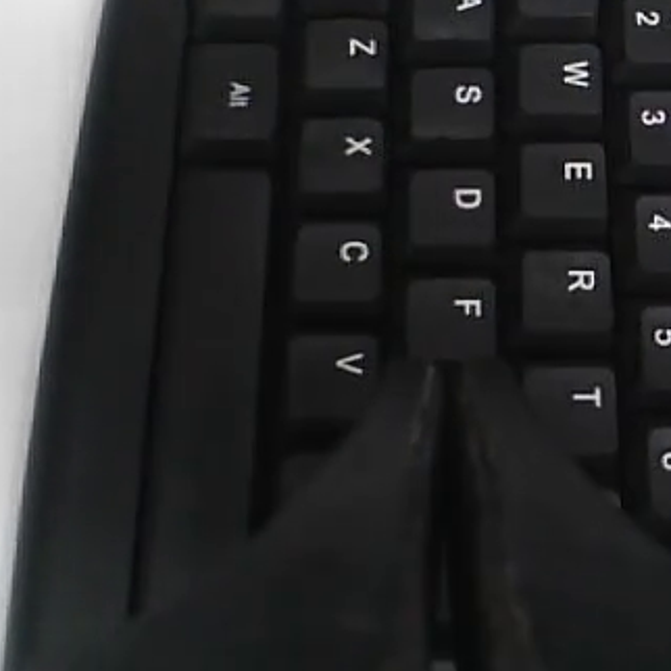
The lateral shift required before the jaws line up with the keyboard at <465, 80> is 0.5 cm to the right.
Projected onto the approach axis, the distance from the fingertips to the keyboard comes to 7.4 cm.
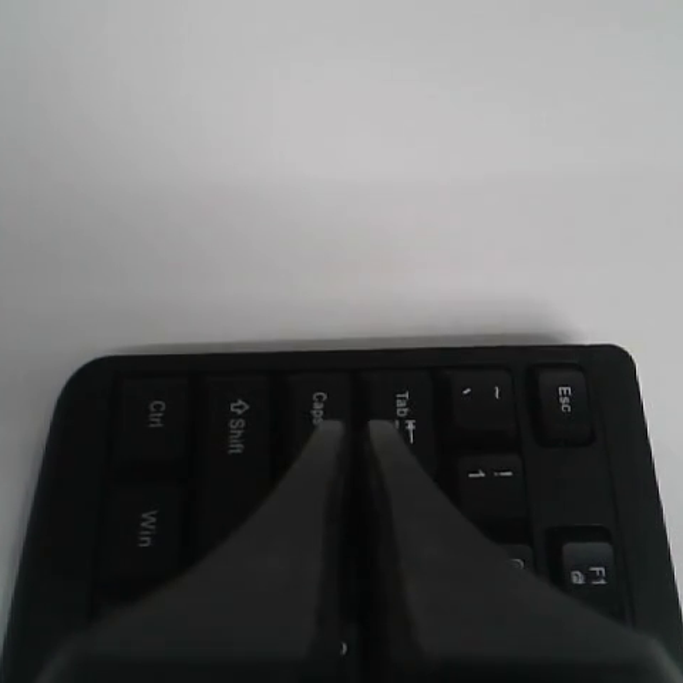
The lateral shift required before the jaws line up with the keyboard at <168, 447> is 4.1 cm to the left.
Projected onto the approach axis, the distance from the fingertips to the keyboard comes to 3.6 cm.
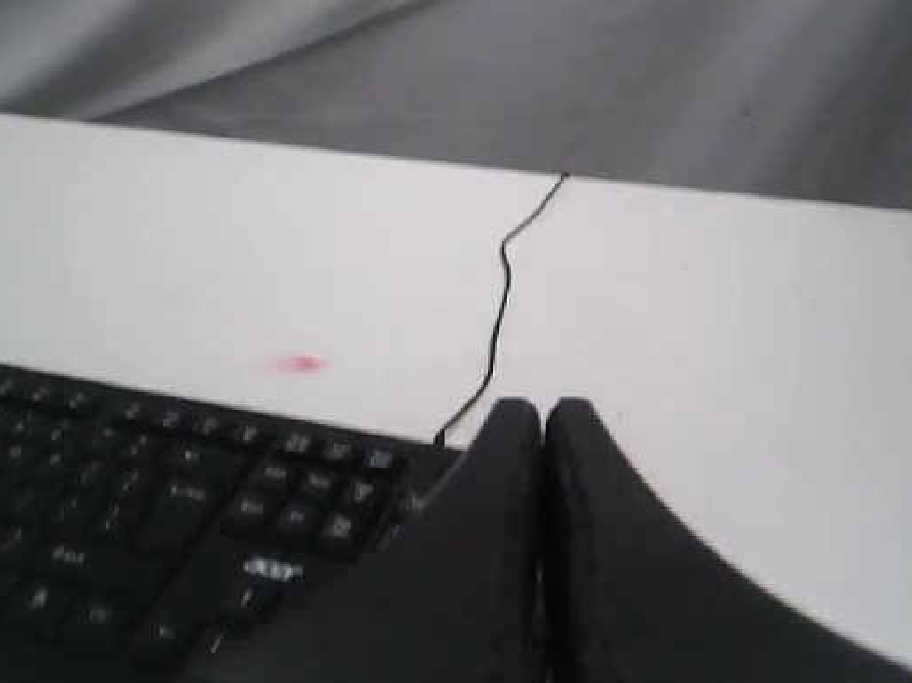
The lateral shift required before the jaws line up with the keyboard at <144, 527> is 14.5 cm to the left.
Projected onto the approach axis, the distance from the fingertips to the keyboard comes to 17.7 cm.
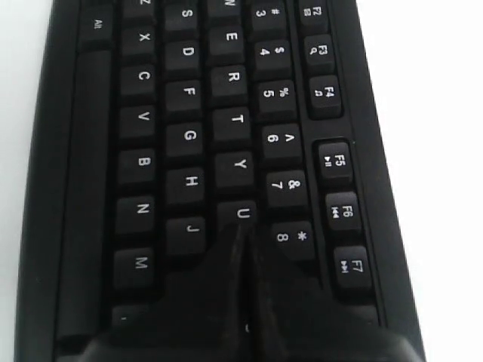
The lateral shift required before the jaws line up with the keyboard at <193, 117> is 2.0 cm to the left.
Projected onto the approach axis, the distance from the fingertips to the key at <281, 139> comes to 3.5 cm.
